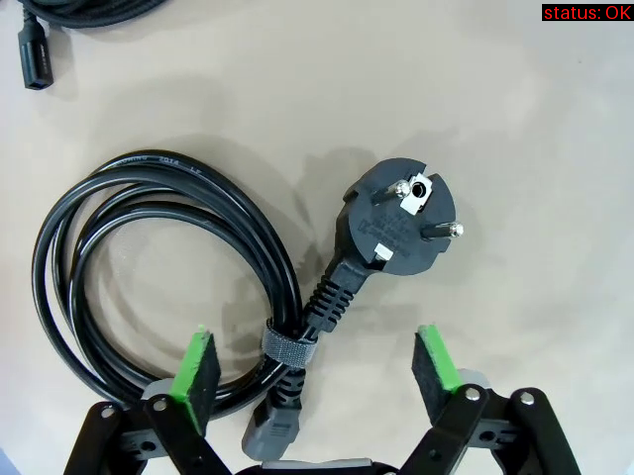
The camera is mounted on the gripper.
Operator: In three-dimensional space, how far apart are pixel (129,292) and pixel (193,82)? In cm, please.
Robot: 9.7cm
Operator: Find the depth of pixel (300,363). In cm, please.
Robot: 13.2cm
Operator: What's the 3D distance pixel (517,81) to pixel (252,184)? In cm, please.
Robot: 12.3cm
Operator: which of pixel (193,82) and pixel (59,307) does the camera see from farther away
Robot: pixel (59,307)
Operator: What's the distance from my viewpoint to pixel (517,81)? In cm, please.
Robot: 12.8cm
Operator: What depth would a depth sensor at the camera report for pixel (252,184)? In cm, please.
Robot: 13.9cm
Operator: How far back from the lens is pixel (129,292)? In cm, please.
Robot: 15.1cm
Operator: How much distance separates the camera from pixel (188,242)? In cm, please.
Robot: 14.5cm
